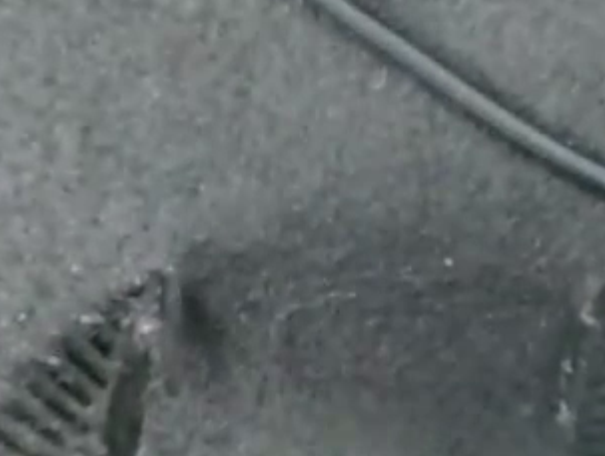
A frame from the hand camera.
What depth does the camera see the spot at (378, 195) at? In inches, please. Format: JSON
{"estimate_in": 4.9}
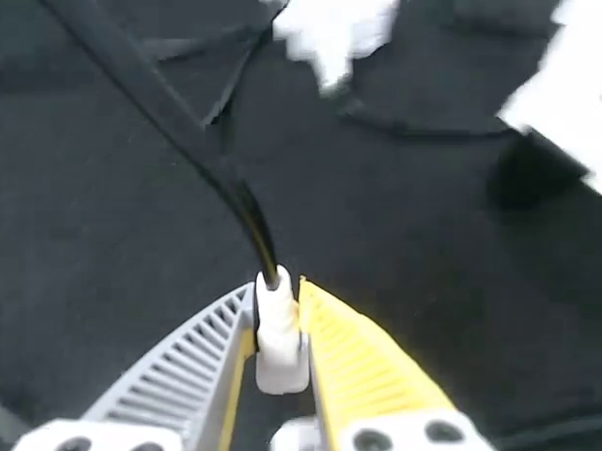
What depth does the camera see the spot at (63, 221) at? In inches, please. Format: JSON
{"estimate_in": 7.7}
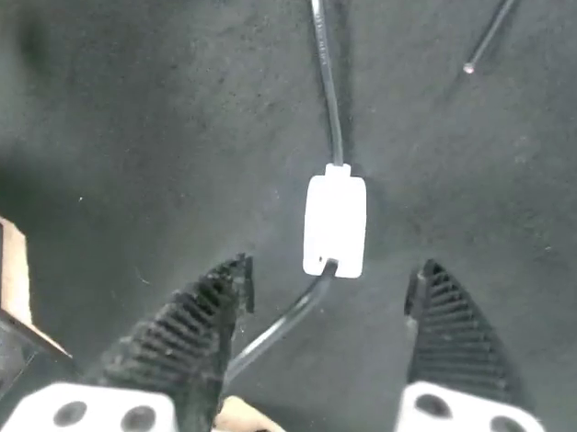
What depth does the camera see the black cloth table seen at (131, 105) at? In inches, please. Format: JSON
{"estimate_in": 7.8}
